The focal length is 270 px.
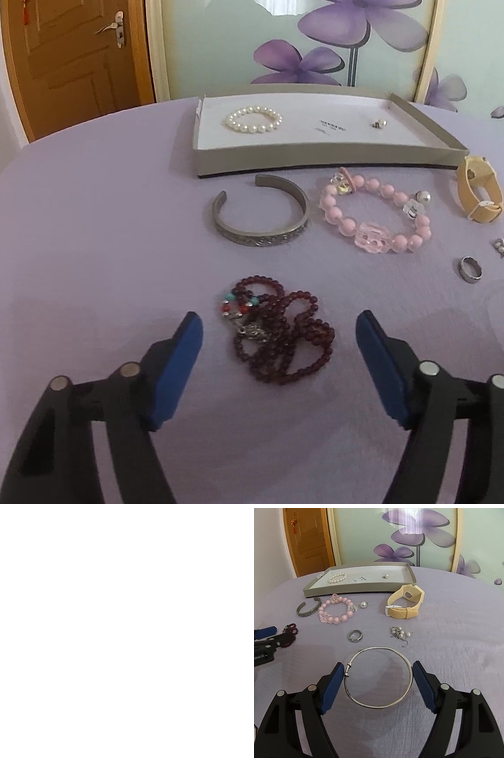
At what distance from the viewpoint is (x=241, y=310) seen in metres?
0.137

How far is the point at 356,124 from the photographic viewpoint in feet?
0.955

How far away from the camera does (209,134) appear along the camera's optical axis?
0.879 ft

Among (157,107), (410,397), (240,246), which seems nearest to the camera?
(410,397)

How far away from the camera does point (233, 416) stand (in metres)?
0.107

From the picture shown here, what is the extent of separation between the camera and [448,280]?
14.5 centimetres

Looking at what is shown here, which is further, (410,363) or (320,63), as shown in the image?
(320,63)

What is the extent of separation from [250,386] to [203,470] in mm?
50

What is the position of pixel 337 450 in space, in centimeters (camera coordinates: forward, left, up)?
(9.2, -3.6, -9.1)

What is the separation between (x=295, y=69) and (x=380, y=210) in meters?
0.652

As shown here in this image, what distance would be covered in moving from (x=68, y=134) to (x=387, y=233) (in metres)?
0.480

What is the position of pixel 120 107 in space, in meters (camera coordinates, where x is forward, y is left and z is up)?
(1.061, 0.667, 0.698)

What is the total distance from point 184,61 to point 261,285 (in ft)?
2.306

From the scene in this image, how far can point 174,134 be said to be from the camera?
28.1 cm

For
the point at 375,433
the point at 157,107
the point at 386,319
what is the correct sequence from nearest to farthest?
1. the point at 375,433
2. the point at 386,319
3. the point at 157,107

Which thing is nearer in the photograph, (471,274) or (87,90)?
(471,274)

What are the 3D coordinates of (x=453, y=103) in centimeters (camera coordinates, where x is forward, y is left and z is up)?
(71.8, -78.6, 59.9)

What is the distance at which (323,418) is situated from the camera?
0.103m

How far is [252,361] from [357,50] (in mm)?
836

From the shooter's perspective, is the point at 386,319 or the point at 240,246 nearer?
the point at 386,319

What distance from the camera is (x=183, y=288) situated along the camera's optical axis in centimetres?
15.2

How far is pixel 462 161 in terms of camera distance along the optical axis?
0.198 m

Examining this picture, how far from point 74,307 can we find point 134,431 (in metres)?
0.128
